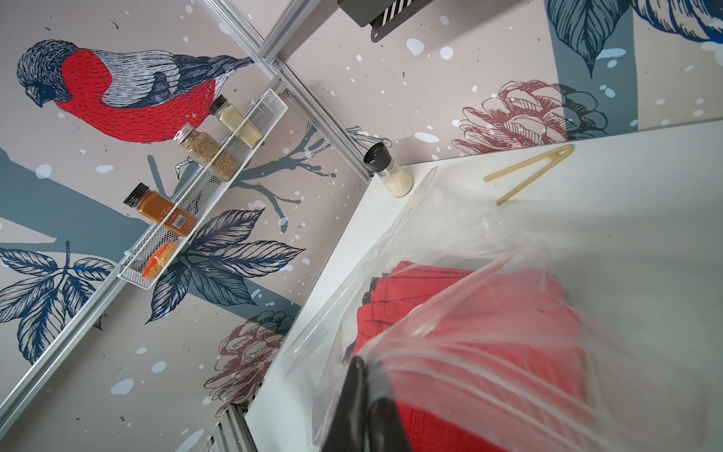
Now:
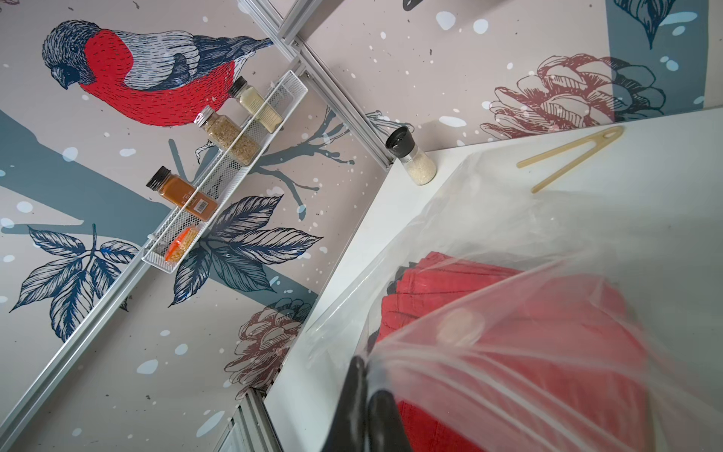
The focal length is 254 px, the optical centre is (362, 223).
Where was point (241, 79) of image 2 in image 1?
[221, 98]
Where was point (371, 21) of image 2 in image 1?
[347, 44]
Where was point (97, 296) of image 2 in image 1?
[69, 315]
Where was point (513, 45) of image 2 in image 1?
[476, 70]
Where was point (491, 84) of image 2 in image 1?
[459, 104]
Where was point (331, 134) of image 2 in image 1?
[312, 148]
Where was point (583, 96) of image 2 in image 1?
[540, 117]
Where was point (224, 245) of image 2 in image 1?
[204, 259]
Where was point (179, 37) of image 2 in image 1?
[160, 56]
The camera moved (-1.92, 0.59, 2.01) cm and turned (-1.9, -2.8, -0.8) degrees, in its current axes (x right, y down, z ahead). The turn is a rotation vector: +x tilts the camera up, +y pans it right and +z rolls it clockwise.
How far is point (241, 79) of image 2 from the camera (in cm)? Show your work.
In image 1: (221, 98)
Lens distortion: small, but non-square pixels can throw off triangulation
Depth by eye ~ 50.2 cm
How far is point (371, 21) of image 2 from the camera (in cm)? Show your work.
In image 1: (347, 44)
Lens distortion: small, but non-square pixels can throw off triangulation
Depth by eye ~ 51.6 cm
